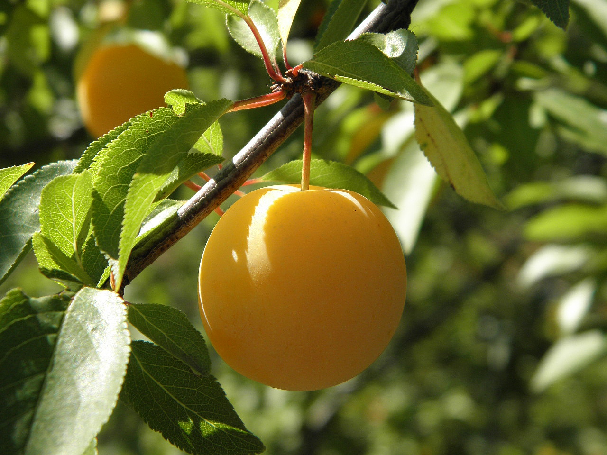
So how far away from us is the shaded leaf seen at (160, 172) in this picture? Roughly 9.9 cm.
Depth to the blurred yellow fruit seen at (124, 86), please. Roughly 21.9 cm.
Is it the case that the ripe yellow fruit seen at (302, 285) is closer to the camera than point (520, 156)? Yes.
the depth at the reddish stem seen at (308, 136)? Roughly 11.3 cm.
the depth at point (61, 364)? Roughly 9.4 cm.
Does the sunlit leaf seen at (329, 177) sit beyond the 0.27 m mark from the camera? No.
